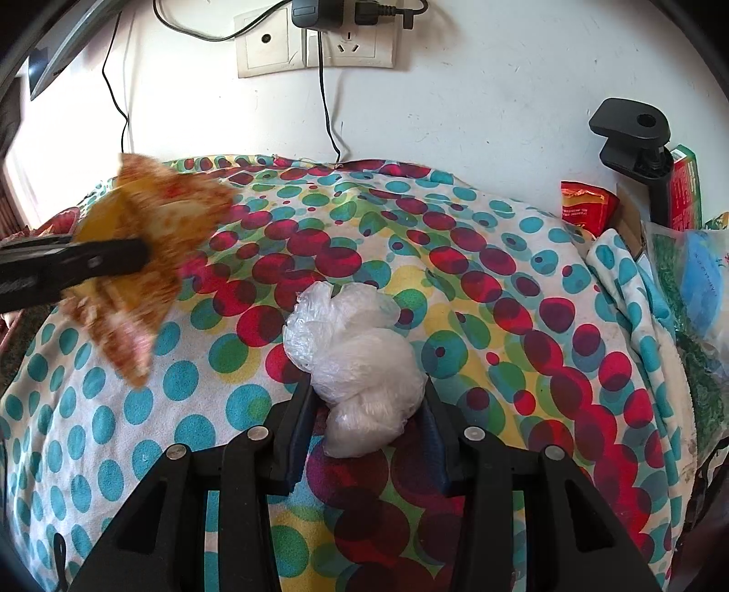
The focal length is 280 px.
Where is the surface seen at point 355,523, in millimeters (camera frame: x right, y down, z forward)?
(-3, 85, 88)

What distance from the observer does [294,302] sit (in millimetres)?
159

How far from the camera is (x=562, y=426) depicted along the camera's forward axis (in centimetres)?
11.0

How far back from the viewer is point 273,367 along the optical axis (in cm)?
13.3

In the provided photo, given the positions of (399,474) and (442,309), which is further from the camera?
(442,309)

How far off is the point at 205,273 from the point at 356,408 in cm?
15.0

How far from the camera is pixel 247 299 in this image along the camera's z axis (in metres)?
0.160

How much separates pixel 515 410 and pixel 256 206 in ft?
0.819

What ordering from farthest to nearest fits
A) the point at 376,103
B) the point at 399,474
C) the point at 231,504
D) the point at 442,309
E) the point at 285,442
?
the point at 376,103 → the point at 442,309 → the point at 399,474 → the point at 285,442 → the point at 231,504

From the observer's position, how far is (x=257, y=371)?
0.131 metres

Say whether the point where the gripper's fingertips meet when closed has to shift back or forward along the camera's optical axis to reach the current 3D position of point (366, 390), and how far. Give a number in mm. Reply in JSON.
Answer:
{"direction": "back", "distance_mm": 35}

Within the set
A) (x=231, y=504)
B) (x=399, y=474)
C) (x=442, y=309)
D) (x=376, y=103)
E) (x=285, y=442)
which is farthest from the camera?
(x=376, y=103)

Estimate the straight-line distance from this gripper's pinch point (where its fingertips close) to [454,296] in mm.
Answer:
78

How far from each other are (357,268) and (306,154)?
7.46 inches

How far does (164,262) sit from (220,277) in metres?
0.052

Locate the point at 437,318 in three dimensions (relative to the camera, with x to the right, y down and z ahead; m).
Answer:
(0.037, 0.004, 0.141)

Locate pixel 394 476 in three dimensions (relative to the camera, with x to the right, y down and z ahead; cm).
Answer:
(1.3, 6.9, 10.1)

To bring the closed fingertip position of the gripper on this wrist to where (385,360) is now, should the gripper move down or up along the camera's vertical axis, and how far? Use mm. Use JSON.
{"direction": "up", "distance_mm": 19}

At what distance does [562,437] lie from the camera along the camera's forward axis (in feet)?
0.349

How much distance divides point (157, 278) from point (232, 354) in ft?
0.194

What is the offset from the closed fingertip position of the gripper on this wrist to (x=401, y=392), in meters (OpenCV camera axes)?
(0.012, -0.007, -0.033)

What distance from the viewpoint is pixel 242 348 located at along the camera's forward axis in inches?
5.47

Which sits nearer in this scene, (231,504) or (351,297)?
(231,504)

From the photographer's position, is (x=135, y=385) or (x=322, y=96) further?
(x=322, y=96)

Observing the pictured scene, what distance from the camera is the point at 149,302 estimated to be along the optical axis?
11.3cm

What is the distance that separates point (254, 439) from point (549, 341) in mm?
163

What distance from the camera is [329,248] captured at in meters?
0.191
